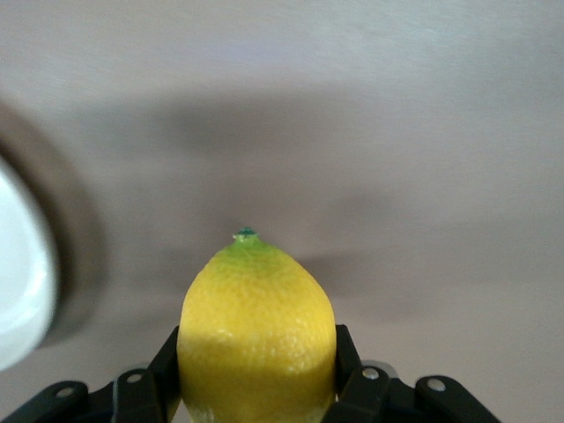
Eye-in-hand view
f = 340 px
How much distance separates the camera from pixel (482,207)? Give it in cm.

Close to 18.7 cm.

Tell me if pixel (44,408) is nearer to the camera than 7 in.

yes

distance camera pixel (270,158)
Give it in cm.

18.6 cm.

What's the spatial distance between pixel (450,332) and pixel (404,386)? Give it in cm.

That's roughly 12.9 cm.

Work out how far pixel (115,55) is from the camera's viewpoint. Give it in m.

It's roughly 0.172 m from the lens.

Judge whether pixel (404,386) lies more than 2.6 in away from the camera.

yes

